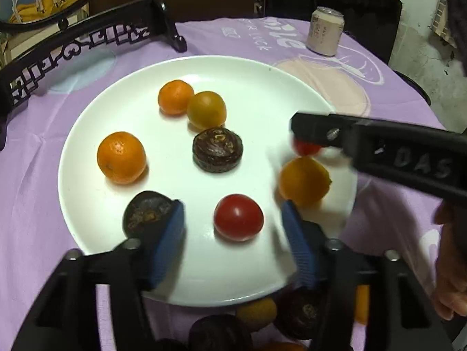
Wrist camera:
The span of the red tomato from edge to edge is 31 mm.
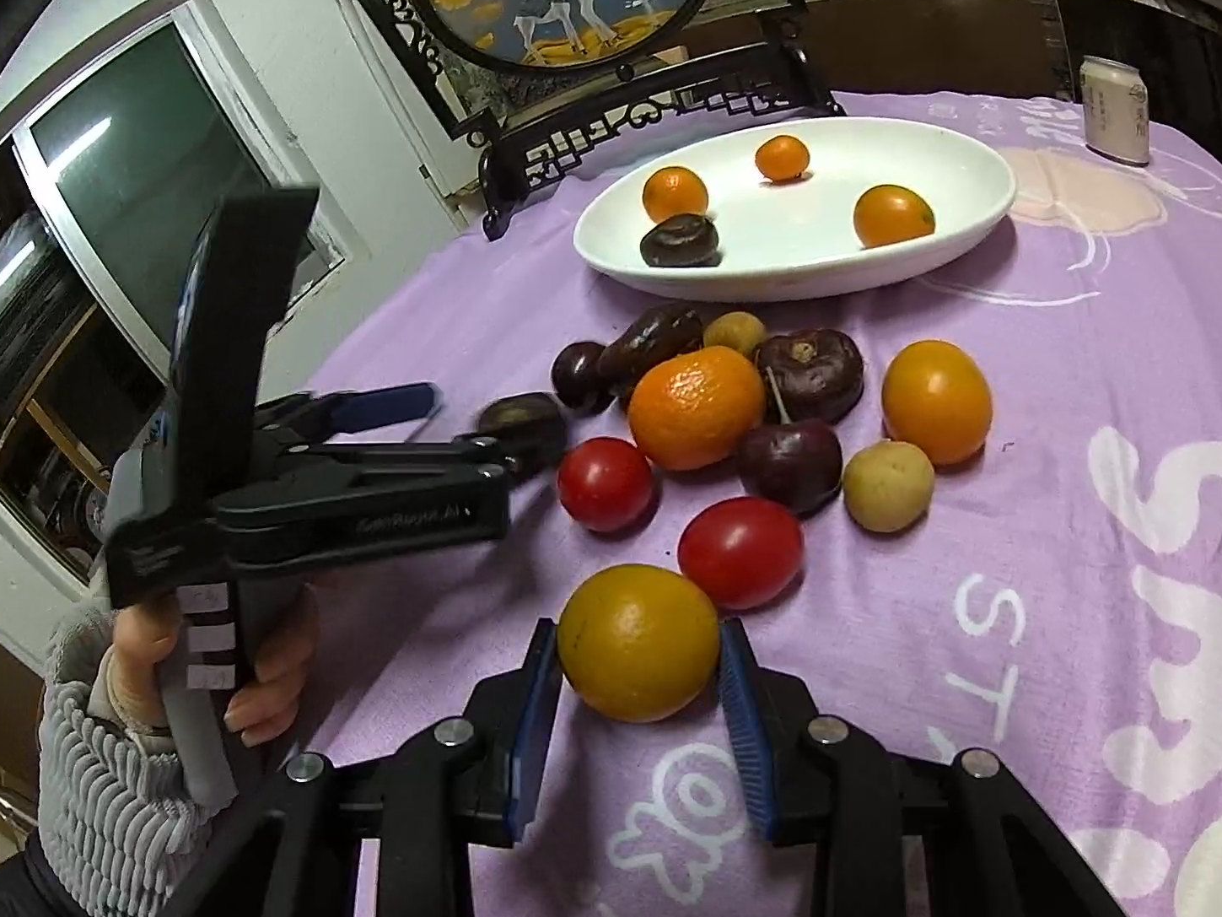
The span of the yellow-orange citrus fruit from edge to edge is 36 mm.
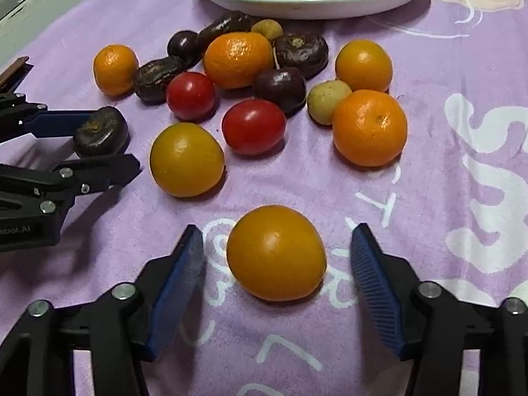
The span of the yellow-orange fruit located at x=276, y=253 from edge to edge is 35 mm.
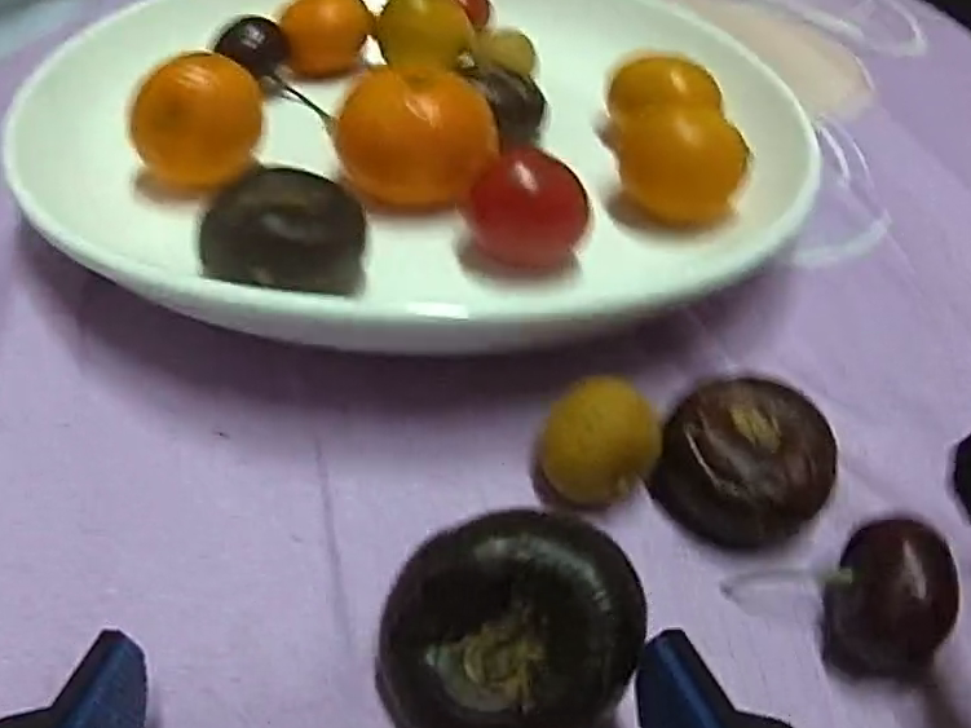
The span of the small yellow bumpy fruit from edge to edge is 29 mm.
